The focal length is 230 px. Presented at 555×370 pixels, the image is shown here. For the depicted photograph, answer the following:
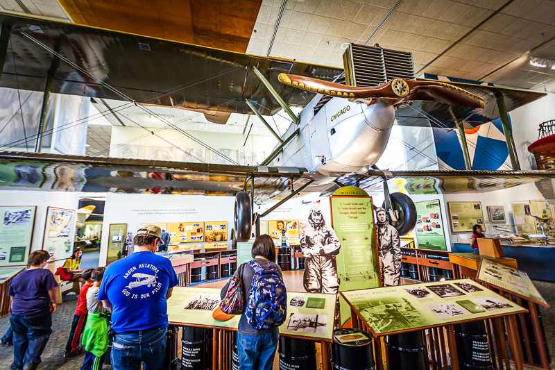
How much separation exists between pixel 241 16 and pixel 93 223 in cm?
2043

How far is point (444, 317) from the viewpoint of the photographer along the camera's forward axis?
192 centimetres

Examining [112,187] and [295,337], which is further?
[112,187]

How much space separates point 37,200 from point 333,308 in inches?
266

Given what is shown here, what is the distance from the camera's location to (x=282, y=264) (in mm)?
8805

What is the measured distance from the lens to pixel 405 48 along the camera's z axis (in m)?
5.59

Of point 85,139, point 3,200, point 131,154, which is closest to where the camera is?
point 3,200

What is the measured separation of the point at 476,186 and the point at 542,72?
4.75m

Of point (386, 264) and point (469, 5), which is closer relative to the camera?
point (386, 264)

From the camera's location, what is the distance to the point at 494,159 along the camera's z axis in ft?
24.5

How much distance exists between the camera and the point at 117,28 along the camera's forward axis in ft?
12.8

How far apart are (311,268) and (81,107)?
25.5ft

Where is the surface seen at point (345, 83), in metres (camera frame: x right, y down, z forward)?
(0.82, -1.22, 2.79)

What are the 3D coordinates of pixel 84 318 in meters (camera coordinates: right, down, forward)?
(-2.59, 1.80, 3.11)

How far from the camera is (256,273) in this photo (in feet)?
5.18

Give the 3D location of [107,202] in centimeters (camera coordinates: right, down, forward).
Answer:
(-606, 62, 822)

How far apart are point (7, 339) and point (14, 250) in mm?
2476

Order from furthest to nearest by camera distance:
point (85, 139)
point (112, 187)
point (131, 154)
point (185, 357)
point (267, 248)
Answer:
1. point (131, 154)
2. point (85, 139)
3. point (112, 187)
4. point (185, 357)
5. point (267, 248)

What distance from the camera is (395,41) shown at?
534cm

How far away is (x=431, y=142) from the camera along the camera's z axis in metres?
7.65

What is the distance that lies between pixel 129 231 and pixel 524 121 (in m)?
13.9

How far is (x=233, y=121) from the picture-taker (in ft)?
32.9
